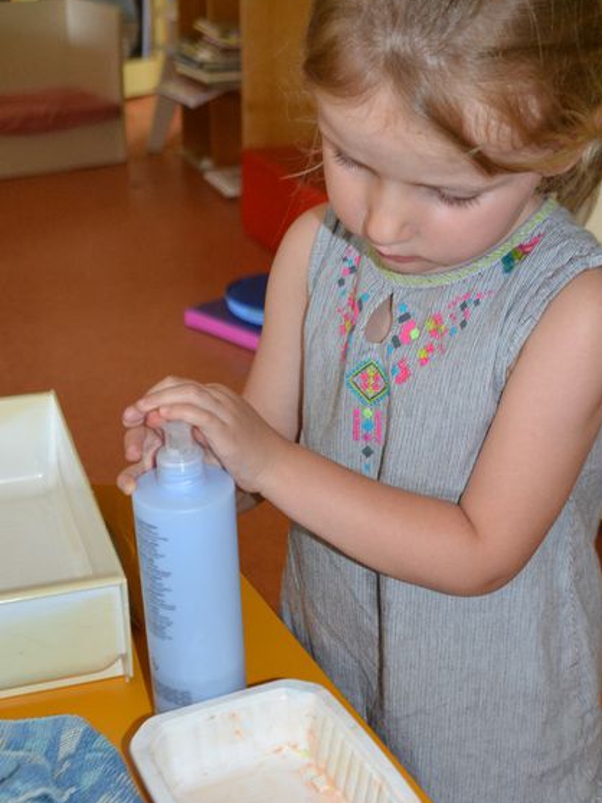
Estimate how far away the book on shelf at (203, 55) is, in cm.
451.2
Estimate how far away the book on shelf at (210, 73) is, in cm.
450.8
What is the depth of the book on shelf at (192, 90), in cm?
470.7
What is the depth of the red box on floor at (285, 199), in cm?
390.0
